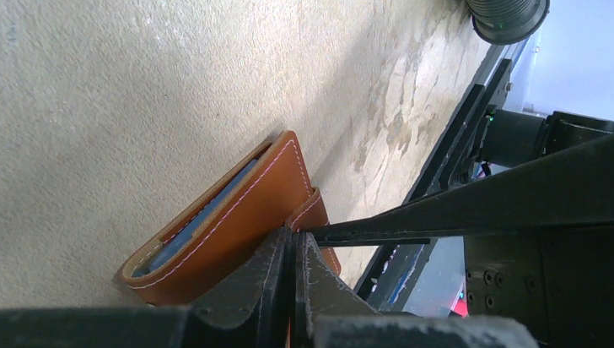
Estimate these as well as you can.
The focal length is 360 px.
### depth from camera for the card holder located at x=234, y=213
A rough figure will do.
Depth: 13 centimeters.

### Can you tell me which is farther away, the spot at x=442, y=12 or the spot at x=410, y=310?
It's the spot at x=410, y=310.

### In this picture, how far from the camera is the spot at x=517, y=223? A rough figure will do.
10 centimeters.

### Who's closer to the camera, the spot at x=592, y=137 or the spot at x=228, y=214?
I'd say the spot at x=228, y=214.

